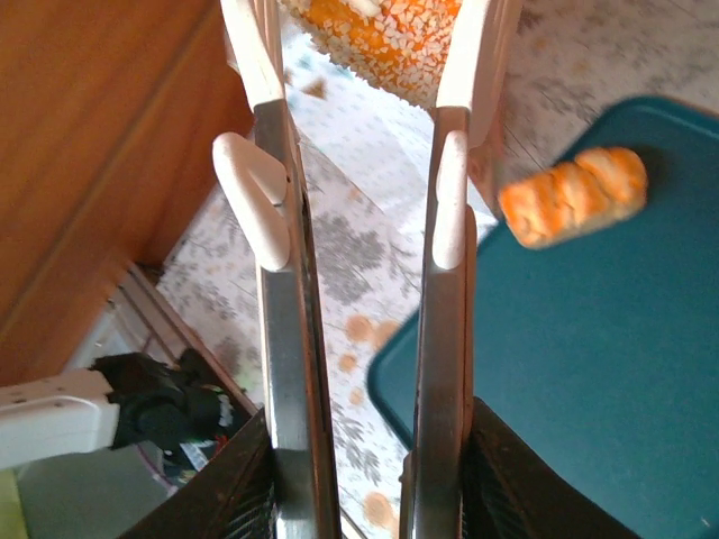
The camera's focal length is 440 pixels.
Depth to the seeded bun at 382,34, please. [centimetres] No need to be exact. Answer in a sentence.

The estimated depth of the seeded bun at 382,34 from the camera is 13 cm.

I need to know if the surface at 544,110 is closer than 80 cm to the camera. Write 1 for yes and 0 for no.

1

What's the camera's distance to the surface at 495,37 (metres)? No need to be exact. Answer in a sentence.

Measured from the camera, the surface at 495,37 is 0.09 m away.

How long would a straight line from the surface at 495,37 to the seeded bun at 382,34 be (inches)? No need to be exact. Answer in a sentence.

Between the surface at 495,37 and the seeded bun at 382,34, the distance is 2 in.

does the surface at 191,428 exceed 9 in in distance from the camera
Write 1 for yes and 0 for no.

1

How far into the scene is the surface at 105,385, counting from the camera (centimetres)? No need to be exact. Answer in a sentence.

From where the picture was taken, the surface at 105,385 is about 39 cm away.

